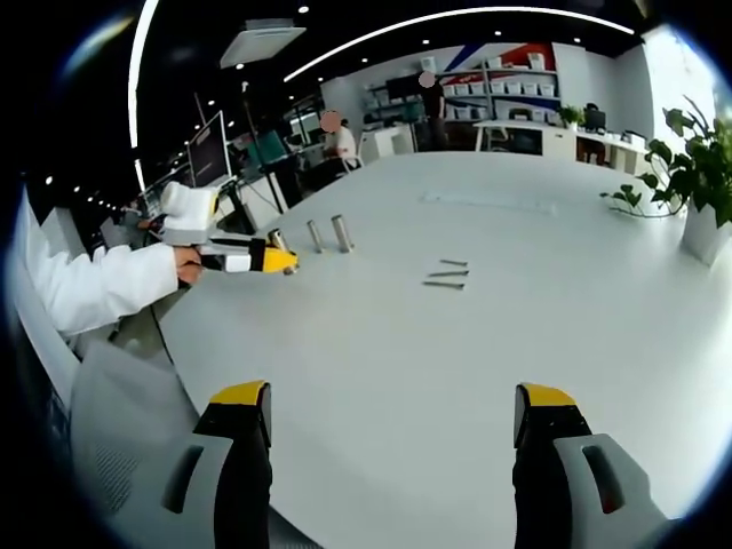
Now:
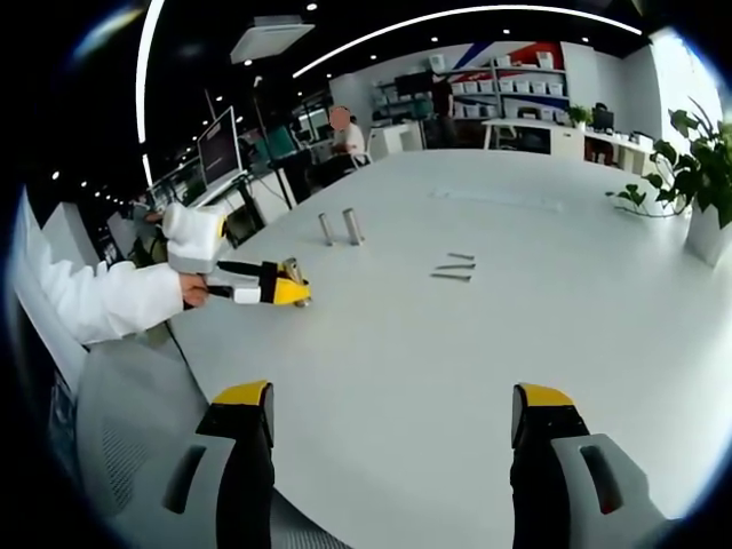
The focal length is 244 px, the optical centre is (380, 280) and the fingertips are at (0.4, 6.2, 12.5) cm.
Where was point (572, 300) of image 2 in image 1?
[568, 304]
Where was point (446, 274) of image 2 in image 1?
[438, 282]
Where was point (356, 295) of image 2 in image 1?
[346, 303]
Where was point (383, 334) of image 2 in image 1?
[375, 343]
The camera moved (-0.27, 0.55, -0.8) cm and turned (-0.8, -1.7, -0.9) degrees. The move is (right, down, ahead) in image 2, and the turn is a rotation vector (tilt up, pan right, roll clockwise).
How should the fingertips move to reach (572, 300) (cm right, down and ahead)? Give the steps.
In image 1: (568, 304)
Lens distortion: too large to triangulate
Depth ≈ 22.1 cm
Right of the camera ≈ 22.6 cm
Down from the camera ≈ 2.4 cm
Offset = (right, down, depth) - fingertips = (22.6, 2.4, 22.1) - (0.4, 6.2, 12.5) = (22.2, -3.8, 9.6) cm
Between the fingers? no
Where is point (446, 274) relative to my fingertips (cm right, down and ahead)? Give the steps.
In image 1: (438, 282)
Lens distortion: small
Corrected for the turn = (438, 282) rotated by (0.8, 1.7, 0.9) degrees = (446, 280)
Disparity in y = 280 - 274 = 6 px, too small to triangulate
Depth ≈ 31.1 cm
Right of the camera ≈ 8.6 cm
Down from the camera ≈ -0.7 cm
Offset = (right, down, depth) - fingertips = (8.6, -0.7, 31.1) - (0.4, 6.2, 12.5) = (8.2, -6.9, 18.6) cm
Between the fingers? no
